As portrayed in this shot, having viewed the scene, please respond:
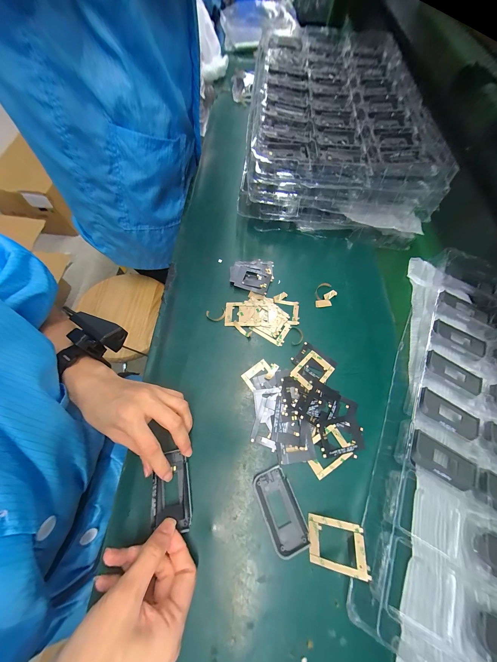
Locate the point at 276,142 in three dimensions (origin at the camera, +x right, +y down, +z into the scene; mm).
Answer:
(44, -297, 350)

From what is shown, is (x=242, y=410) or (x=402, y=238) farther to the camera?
(x=402, y=238)

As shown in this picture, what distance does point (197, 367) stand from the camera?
0.307 metres

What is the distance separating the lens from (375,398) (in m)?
0.294

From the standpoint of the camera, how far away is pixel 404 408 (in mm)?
283

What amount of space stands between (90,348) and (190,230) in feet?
0.858

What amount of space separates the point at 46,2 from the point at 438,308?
0.641 meters

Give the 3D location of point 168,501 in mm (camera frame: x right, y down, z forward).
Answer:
(-87, 185, 241)

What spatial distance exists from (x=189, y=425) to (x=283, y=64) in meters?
0.746

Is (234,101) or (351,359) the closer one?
(351,359)

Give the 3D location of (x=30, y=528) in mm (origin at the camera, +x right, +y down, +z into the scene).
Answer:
(-177, 160, 180)

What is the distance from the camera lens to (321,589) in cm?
21.7

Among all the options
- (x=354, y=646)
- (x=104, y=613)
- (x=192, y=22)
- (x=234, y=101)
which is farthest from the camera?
(x=234, y=101)

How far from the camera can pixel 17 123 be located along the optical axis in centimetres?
35.6

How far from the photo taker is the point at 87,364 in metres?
0.274

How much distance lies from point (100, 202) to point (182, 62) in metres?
0.276

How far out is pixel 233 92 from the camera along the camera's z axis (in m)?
0.623

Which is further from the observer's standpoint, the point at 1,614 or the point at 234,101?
the point at 234,101

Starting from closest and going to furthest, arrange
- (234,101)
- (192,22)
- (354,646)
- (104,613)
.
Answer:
(104,613) < (354,646) < (192,22) < (234,101)

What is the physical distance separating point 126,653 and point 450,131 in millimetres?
1146

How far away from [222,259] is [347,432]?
319 millimetres

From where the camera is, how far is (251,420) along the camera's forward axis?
0.278 metres

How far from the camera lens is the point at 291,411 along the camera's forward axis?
274mm
